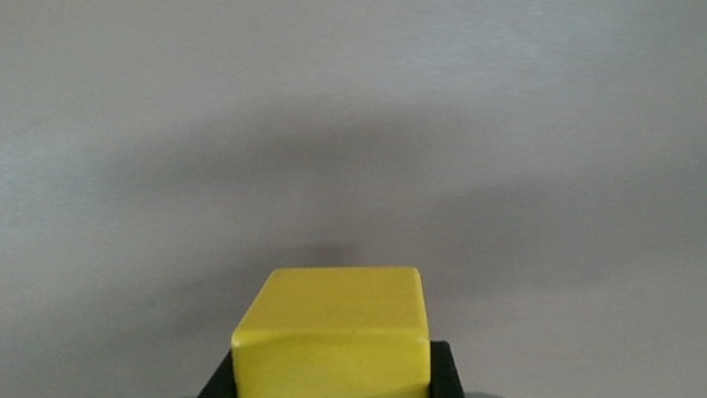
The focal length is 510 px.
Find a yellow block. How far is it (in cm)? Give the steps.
Pixel: (331, 344)
Opposite edges: (237, 381), (428, 381)
Size in the image = 428 − 237 = 191 px
Physical size ≈ 4.8 cm
Distance from the camera = focal length × physical size ÷ size in the image = 510 × 4.8 ÷ 191 = 12.8 cm
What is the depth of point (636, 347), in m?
0.249
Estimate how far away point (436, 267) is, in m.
0.248
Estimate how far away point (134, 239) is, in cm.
25.3
